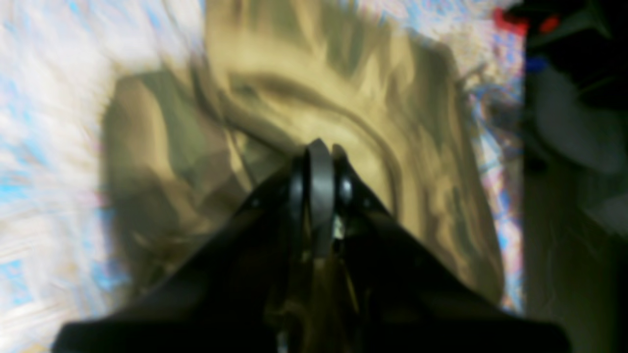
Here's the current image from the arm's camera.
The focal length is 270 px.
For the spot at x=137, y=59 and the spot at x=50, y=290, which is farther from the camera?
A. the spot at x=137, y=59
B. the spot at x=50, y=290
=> A.
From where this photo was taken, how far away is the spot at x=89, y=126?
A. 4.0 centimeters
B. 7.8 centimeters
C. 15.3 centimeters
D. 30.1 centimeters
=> C.
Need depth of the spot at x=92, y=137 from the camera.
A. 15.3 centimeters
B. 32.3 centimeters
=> A.
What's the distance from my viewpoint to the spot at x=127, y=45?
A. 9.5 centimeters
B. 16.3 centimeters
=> B.
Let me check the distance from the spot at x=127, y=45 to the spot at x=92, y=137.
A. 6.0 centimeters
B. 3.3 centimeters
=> A.
